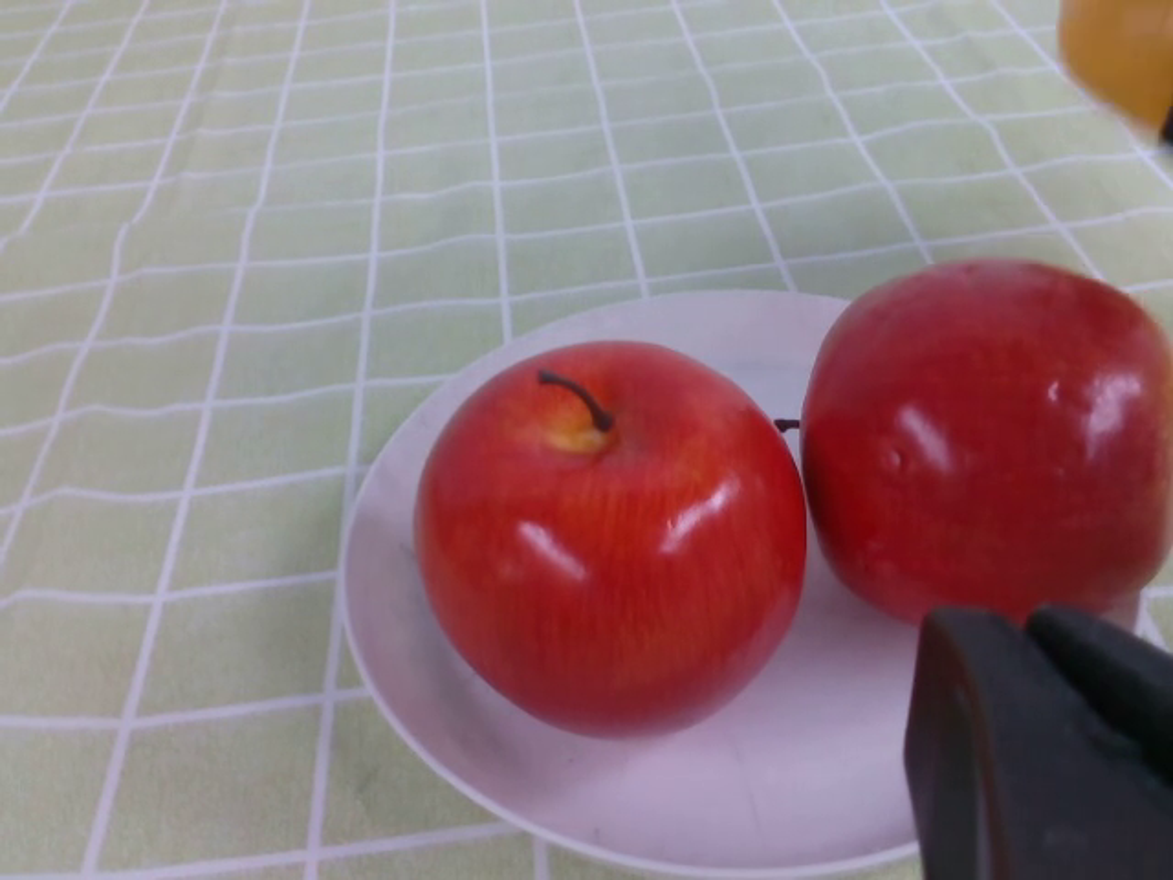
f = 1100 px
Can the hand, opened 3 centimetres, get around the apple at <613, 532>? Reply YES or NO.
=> NO
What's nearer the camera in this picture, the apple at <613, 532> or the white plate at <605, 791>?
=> the apple
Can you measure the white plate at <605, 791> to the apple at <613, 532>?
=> 68 millimetres
